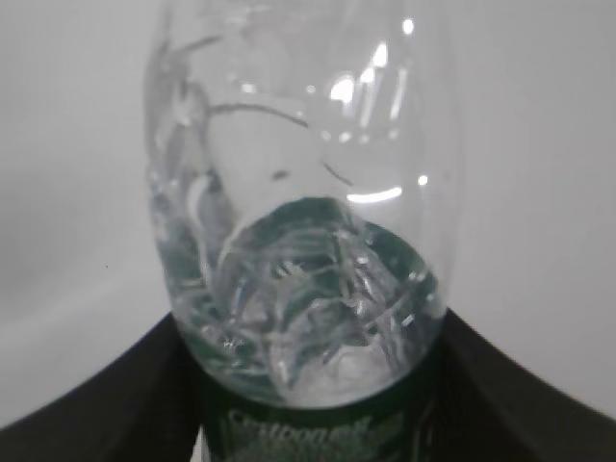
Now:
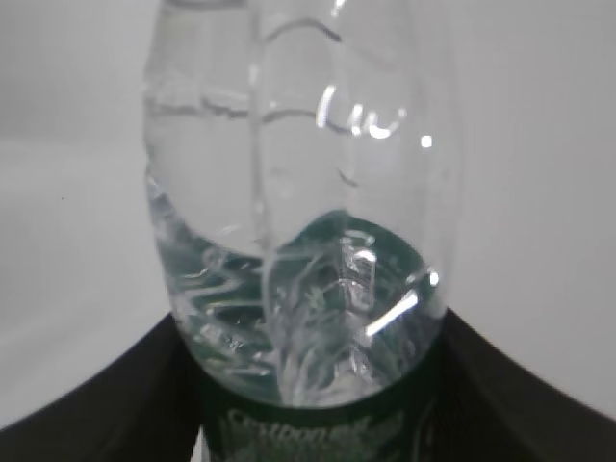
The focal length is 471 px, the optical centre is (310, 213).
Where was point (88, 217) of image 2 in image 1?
[143, 270]
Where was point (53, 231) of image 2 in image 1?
[116, 294]
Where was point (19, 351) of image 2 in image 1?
hidden
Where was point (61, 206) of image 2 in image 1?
[115, 270]
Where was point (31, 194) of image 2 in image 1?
[84, 270]
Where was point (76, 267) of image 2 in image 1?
[149, 318]
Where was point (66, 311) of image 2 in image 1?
hidden
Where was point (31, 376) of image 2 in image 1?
hidden
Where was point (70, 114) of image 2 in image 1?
[93, 187]
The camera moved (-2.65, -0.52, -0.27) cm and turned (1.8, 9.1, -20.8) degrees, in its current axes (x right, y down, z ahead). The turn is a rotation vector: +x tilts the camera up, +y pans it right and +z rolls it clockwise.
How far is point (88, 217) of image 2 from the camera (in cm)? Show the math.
In image 1: (143, 270)
Lens distortion: small
With the camera's turn undone = (143, 270) rotated by (-1.8, -9.1, 20.8) degrees = (41, 207)
Shift in x = 41 - 88 = -47 px
Pixels from centre = 41 - 310 = -269 px
Depth = (focal length · move right - pixels from centre · move ahead) / shift = (471 · (-2.65) - (-269) · (-0.27)) / (-47) = (-1248.15 - 72.63) / (-47) = -1320.78 / (-47) = 28.1 cm
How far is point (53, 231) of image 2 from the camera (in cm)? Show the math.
In image 1: (116, 294)
Lens distortion: small
With the camera's turn undone = (116, 294) rotated by (-1.8, -9.1, 20.8) degrees = (1, 221)
Shift in x = 1 - 53 = -52 px
Pixels from centre = 1 - 310 = -309 px
Depth = (focal length · move right - pixels from centre · move ahead) / shift = (471 · (-2.65) - (-309) · (-0.27)) / (-52) = (-1248.15 - 83.43) / (-52) = -1331.58 / (-52) = 25.6 cm
